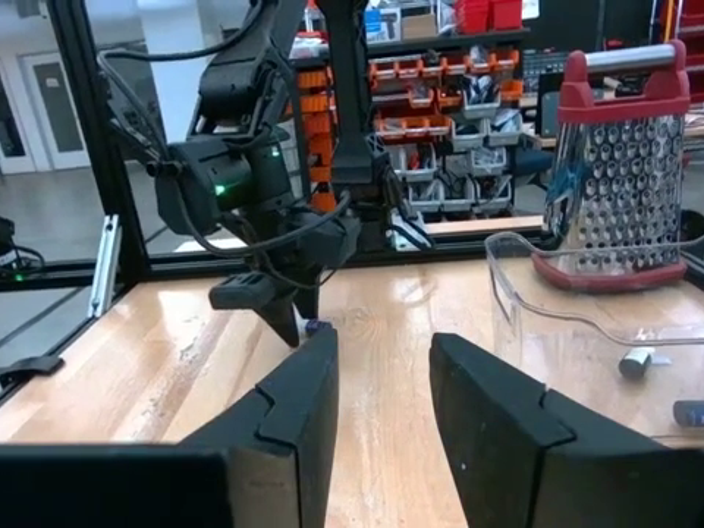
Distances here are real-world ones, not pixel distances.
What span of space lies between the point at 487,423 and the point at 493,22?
2276mm

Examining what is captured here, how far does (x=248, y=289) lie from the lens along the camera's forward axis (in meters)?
0.41

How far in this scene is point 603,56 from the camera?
50.1 cm

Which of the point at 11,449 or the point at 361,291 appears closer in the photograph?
the point at 11,449

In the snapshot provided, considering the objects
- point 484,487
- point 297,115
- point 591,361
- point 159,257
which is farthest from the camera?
point 297,115

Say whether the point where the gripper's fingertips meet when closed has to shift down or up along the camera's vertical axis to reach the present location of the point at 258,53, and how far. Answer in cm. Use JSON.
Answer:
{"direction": "up", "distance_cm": 20.0}

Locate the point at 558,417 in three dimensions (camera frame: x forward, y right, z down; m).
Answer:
(0.066, 0.028, 0.021)

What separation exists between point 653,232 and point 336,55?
0.42m

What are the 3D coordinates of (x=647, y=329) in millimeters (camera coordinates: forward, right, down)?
(473, 290, 64)

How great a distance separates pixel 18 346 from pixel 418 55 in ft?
8.09

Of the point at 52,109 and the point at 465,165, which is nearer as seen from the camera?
the point at 465,165

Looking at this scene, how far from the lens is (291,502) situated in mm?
55

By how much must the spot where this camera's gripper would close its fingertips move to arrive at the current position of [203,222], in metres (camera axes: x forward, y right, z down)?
(0.268, -0.126, -0.053)

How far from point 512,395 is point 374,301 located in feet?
1.68

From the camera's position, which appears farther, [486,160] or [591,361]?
[486,160]

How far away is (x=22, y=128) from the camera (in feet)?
15.21

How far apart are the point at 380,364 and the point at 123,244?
446mm

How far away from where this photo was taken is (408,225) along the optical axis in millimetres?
736

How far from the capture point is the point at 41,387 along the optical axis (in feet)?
1.53

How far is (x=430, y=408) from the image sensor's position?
0.40 m

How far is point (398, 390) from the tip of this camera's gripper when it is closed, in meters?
0.33

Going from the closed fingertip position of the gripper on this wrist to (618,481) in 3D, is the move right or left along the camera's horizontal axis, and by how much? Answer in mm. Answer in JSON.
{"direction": "right", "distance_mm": 19}

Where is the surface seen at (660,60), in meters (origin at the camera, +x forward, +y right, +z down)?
(0.496, 0.316, -0.208)

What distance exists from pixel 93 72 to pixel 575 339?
0.64m

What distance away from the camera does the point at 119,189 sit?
663 mm

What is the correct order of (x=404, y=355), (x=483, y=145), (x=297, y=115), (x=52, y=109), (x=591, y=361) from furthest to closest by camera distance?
(x=52, y=109) → (x=297, y=115) → (x=483, y=145) → (x=404, y=355) → (x=591, y=361)

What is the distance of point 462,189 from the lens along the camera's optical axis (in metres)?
2.39
